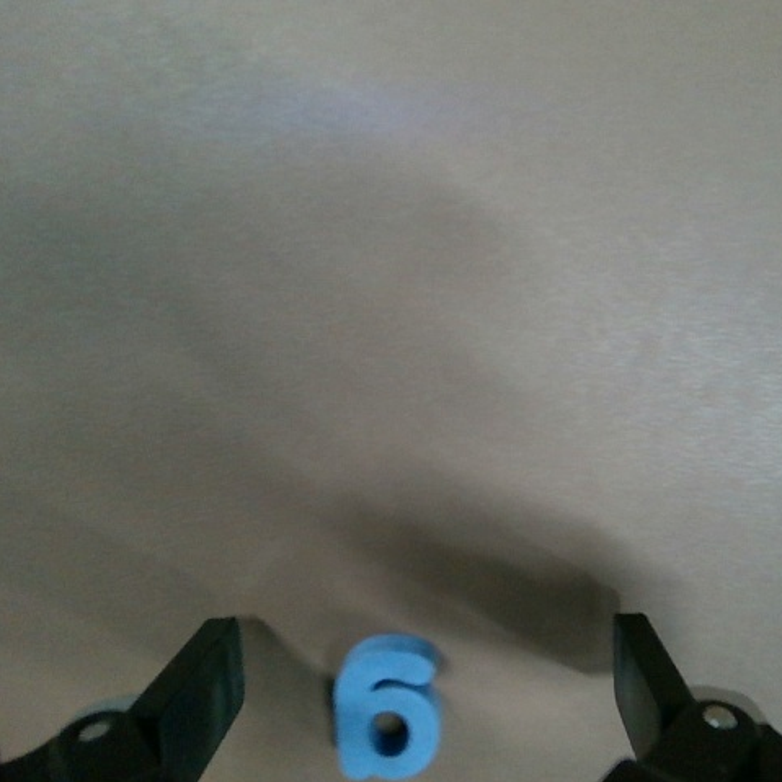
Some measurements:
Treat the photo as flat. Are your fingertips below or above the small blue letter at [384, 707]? In the photo, the fingertips are above the small blue letter at [384, 707].
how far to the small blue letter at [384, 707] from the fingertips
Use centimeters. That's about 2.5 cm.
